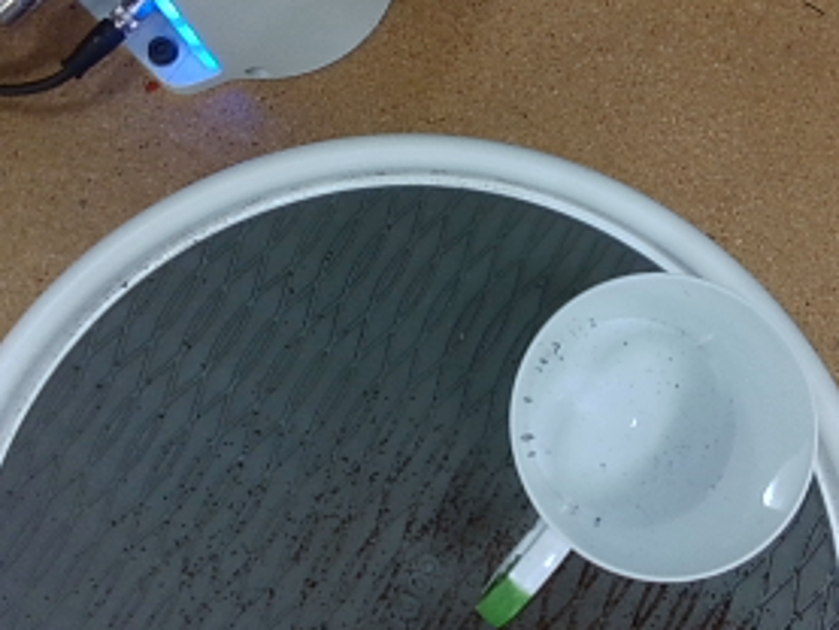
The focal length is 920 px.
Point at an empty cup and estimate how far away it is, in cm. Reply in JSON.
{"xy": [661, 425], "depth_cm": 28.7}
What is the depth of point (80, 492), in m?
0.295
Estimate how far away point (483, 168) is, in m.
0.308
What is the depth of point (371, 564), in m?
0.293
